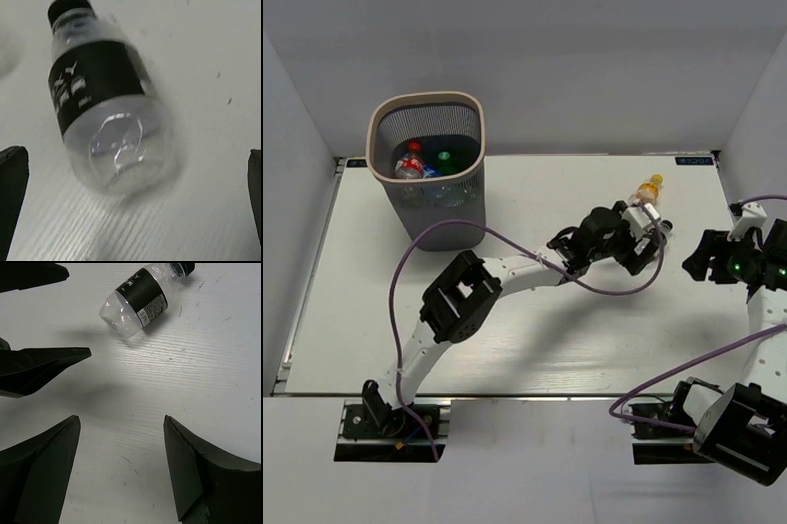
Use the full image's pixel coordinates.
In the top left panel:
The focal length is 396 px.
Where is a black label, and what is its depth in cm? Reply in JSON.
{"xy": [99, 76], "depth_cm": 21.5}
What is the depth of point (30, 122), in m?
0.272
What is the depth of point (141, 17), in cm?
30.7
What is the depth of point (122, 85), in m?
0.216
